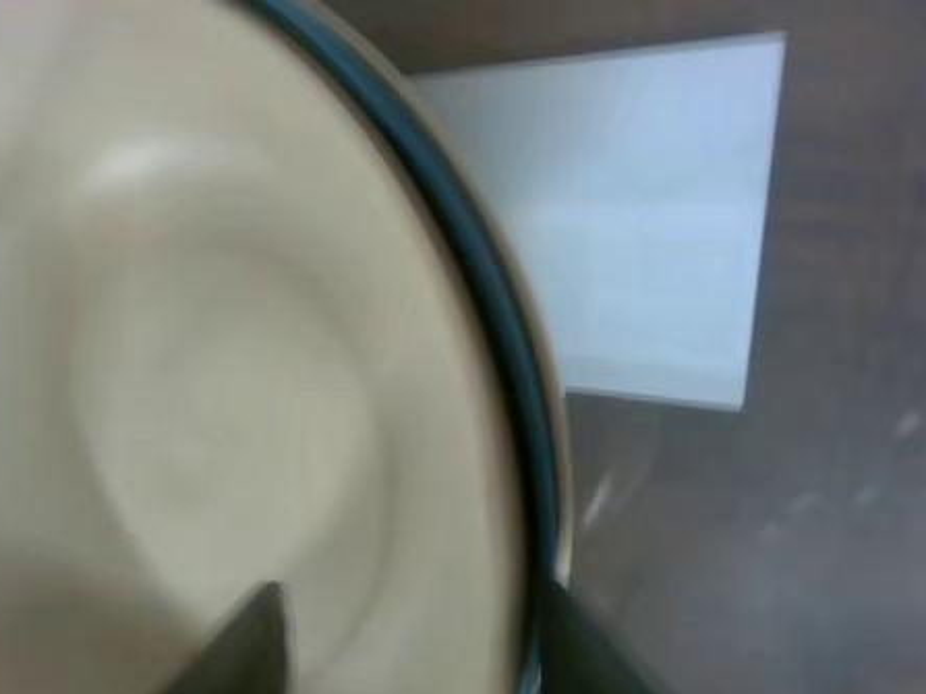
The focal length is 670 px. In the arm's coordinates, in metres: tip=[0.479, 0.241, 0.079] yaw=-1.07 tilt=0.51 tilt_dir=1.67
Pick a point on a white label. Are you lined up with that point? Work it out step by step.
White label: pixel (647, 228)
Going straight down, the gripper lands at: (550, 440)
Offset right in the image ≈ 0.018 m
Offset up in the image ≈ 0.052 m
Image right, in the arm's axes = (cos(yaw), sin(yaw)) = (cos(-1.07), sin(-1.07)) = (0.480, -0.877)
Image up, in the arm's axes = (-sin(yaw), cos(yaw)) = (0.877, 0.480)
Move = offset right * image right + offset up * image up = 0.018 * (0.480, -0.877) + 0.052 * (0.877, 0.480) = (0.054, 0.009) m
New position = tip + move = (0.479, 0.241) + (0.054, 0.009) = (0.533, 0.250) m
Length of the move = sqrt(0.054^2 + 0.009^2) = 0.055 m
Lined up (within 0.02 m)? 0.055 >= 0.02, so no
